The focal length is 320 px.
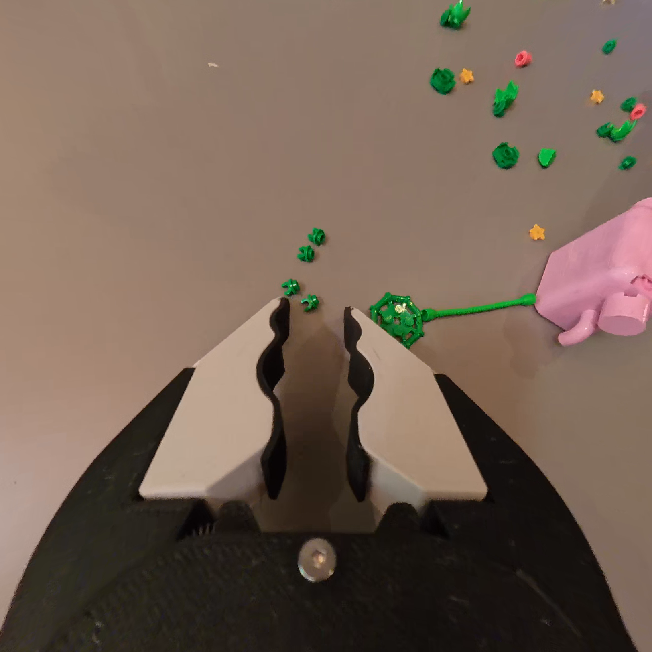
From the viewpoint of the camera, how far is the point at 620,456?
0.563 ft

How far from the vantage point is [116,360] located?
131 mm

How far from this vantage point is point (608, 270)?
147 millimetres

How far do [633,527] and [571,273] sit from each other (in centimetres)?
13.3

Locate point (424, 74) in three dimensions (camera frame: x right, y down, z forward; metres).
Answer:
(0.063, -0.161, 0.217)

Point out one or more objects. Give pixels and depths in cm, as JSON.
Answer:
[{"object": "thin green stem", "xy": [480, 308], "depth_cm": 17.4}, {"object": "pink pot-like build", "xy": [613, 271], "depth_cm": 14.5}, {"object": "grey table", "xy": [125, 204], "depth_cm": 15.0}]

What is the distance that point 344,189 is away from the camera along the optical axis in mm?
179

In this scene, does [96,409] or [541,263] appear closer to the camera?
[96,409]

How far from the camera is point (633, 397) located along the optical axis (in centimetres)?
18.4

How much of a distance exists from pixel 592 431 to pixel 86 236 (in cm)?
26.7

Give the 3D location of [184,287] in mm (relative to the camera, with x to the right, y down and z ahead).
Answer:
(-64, -16, 146)

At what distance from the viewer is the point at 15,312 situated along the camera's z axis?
0.128 metres

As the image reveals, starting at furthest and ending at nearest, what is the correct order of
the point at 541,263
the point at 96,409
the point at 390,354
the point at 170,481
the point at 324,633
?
the point at 541,263 → the point at 96,409 → the point at 390,354 → the point at 170,481 → the point at 324,633

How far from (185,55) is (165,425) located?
201 mm

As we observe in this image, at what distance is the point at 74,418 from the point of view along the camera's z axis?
0.122m

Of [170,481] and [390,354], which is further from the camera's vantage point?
[390,354]

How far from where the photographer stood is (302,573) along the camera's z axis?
4.7cm

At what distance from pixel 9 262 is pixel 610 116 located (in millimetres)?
381
